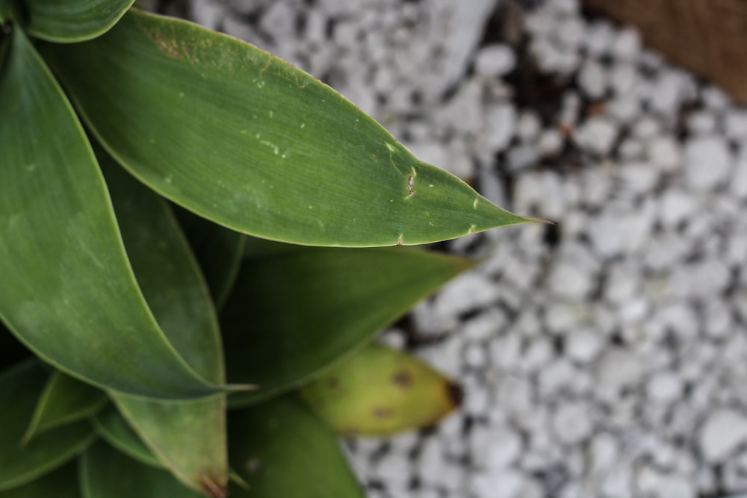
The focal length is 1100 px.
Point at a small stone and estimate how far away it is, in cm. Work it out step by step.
Pixel: (465, 295)
Edge pixels: (433, 306), (495, 285)
Size in pixels = sqrt((495 - 433)^2 + (306 - 285)^2) = 65 px
Real size ≈ 2.7 cm
Distance from the camera = focal length * real size / size in pixels = 1100 * 2.7 / 65 = 45.7 cm
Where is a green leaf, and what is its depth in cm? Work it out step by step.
Pixel: (256, 141)
Edge pixels: (43, 48), (525, 219)
Size in pixels = sqrt((525 - 43)^2 + (219 - 48)^2) = 511 px
Real size ≈ 13.2 cm
Distance from the camera = focal length * real size / size in pixels = 1100 * 13.2 / 511 = 28.4 cm
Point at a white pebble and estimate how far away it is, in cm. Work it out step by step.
Pixel: (707, 162)
Edge pixels: (702, 190), (710, 136)
Size in pixels = sqrt((710 - 702)^2 + (190 - 136)^2) = 55 px
Real size ≈ 2.4 cm
Distance from the camera = focal length * real size / size in pixels = 1100 * 2.4 / 55 = 48.0 cm
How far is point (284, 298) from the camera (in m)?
0.358
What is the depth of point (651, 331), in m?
0.462
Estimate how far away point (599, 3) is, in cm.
47.6
